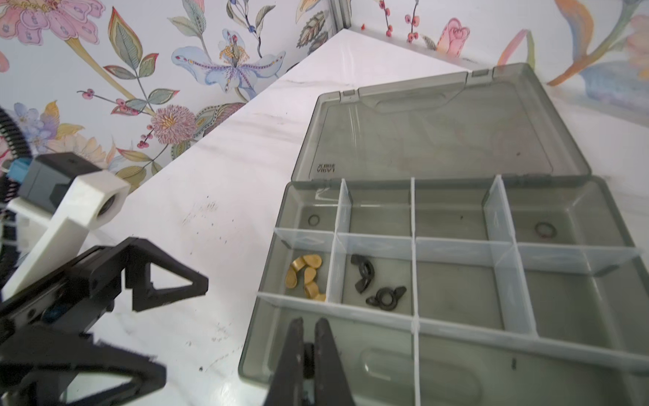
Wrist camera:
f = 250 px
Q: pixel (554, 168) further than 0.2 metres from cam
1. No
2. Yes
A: 2. Yes
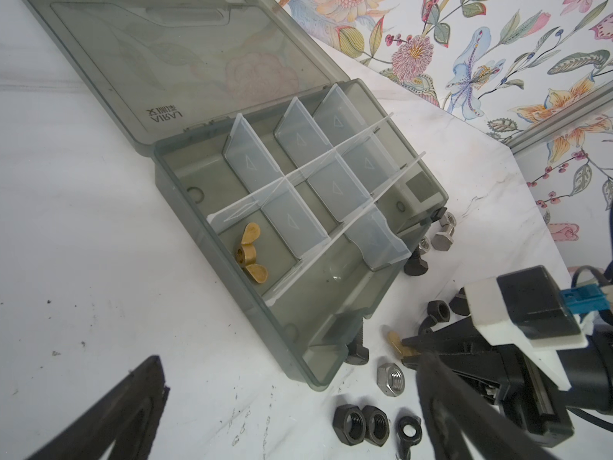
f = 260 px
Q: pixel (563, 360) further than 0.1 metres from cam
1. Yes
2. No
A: 1. Yes
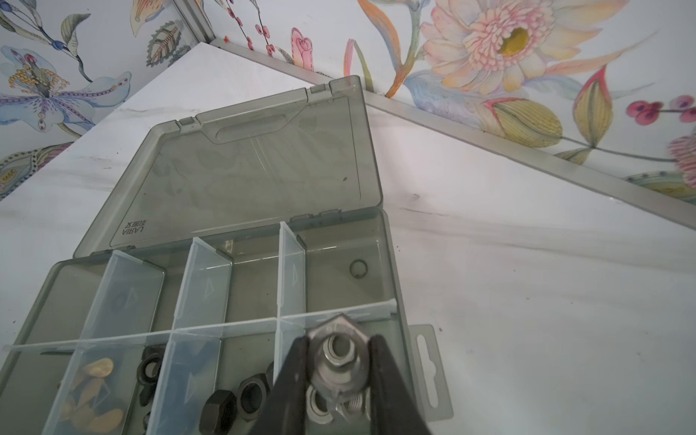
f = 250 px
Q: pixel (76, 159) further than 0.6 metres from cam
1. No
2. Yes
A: 1. No
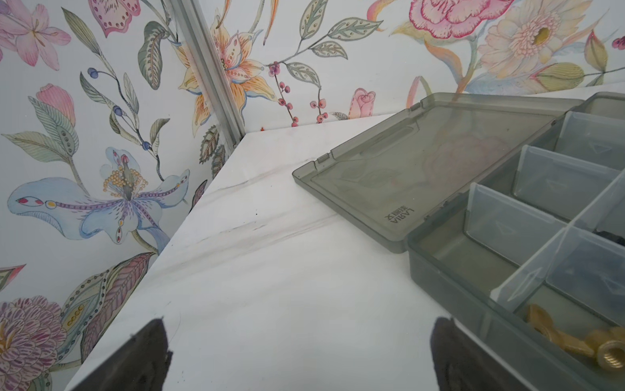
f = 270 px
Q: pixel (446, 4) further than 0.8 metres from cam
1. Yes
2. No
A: 2. No
